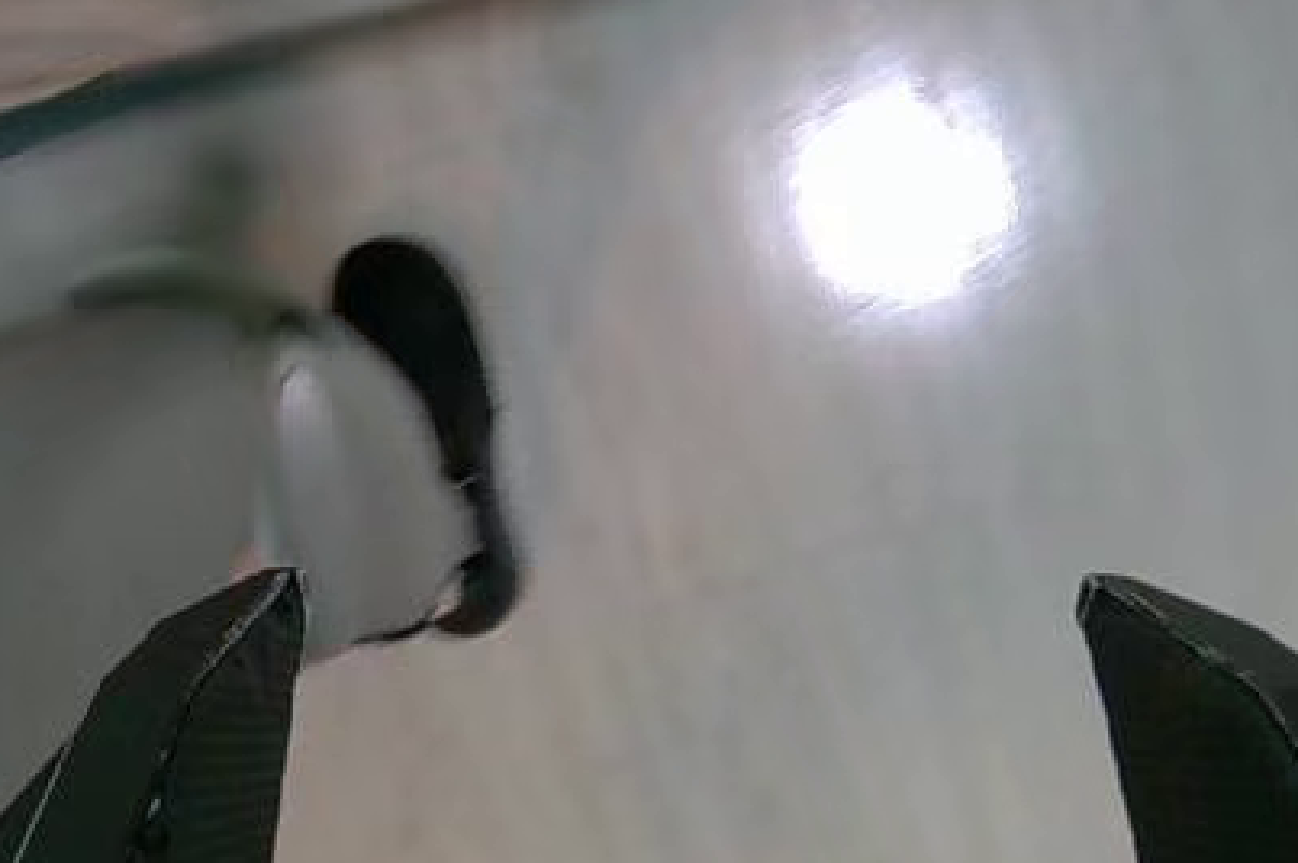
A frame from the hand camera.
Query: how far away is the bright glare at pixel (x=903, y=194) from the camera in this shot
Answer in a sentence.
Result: From the lens, the bright glare at pixel (x=903, y=194) is about 60.0 cm away.
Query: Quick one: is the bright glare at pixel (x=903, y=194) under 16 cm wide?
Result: yes
